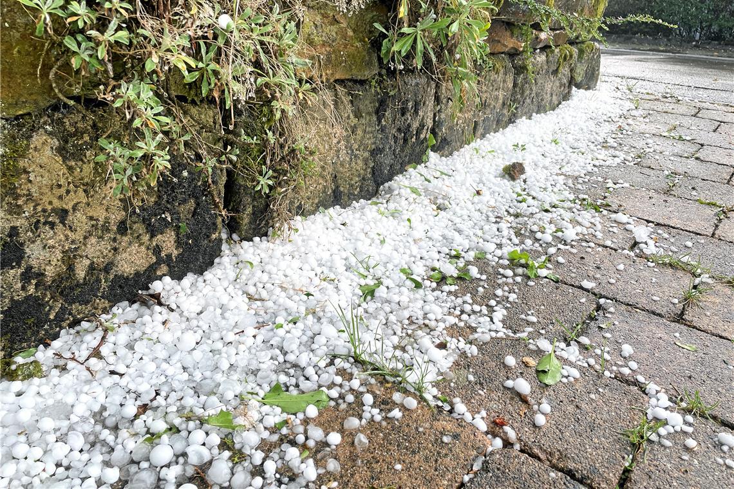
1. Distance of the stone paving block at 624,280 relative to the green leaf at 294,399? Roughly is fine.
Approx. 18 in
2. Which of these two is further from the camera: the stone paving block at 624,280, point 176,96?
The stone paving block at 624,280
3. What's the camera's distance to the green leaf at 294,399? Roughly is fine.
Approx. 24 in
